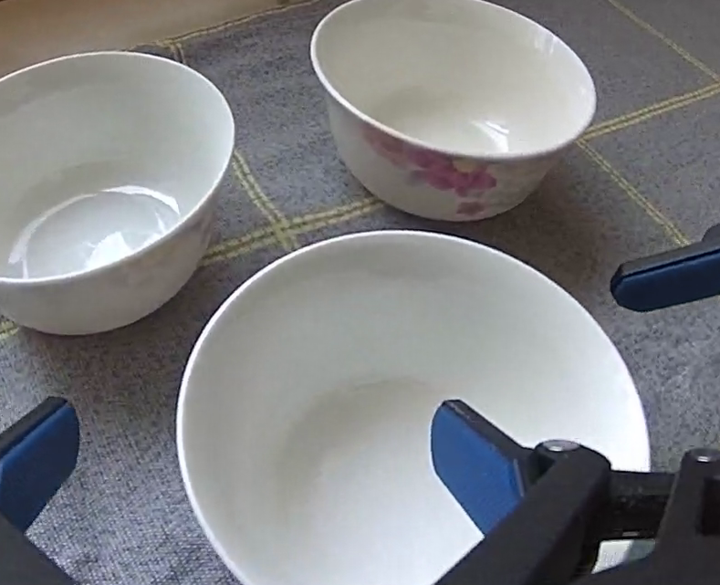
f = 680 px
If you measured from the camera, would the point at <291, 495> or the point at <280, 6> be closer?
The point at <291, 495>
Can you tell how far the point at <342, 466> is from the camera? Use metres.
Roughly 0.187 meters
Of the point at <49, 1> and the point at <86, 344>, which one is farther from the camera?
The point at <49, 1>
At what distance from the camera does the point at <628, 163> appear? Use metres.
Roughly 0.305 meters
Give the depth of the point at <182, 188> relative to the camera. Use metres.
Roughly 0.241 meters
